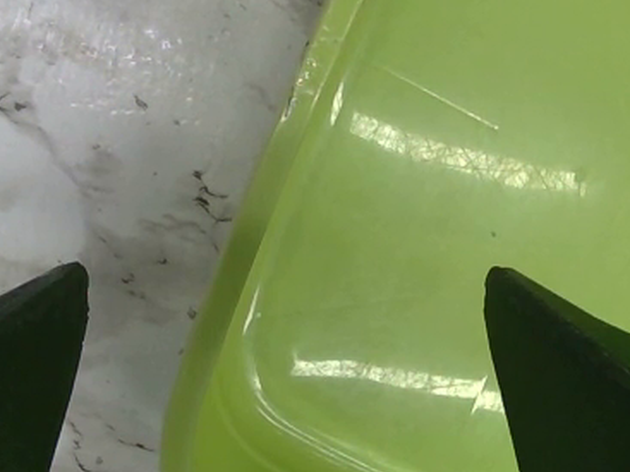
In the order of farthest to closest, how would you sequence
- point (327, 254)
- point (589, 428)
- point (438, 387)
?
point (438, 387)
point (327, 254)
point (589, 428)

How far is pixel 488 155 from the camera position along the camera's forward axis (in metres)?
0.278

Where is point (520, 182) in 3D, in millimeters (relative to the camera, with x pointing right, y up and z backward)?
(87, 23, -283)

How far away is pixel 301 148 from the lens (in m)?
0.258

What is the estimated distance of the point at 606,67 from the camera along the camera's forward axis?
28.5cm

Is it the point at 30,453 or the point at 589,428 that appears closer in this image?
the point at 589,428

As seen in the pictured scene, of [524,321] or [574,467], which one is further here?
[524,321]

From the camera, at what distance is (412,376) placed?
0.286 meters

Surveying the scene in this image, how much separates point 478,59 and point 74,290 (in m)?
0.192

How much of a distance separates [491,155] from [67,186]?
16.7 cm

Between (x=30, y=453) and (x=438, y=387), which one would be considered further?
(x=438, y=387)

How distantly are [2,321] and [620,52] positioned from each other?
0.270 metres

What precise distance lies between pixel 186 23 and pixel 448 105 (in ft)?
0.355

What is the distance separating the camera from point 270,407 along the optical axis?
272 mm

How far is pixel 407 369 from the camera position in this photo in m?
0.285

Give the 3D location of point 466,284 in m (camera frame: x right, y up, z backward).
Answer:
(0.064, -0.020, -0.285)

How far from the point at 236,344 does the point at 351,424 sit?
6.1cm

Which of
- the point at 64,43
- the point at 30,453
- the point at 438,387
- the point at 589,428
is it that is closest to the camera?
the point at 589,428

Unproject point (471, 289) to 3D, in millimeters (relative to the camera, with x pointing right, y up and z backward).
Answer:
(66, -22, -286)

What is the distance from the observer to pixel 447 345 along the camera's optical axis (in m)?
0.288

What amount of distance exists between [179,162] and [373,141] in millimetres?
76

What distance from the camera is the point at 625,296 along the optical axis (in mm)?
306

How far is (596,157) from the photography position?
0.953 feet
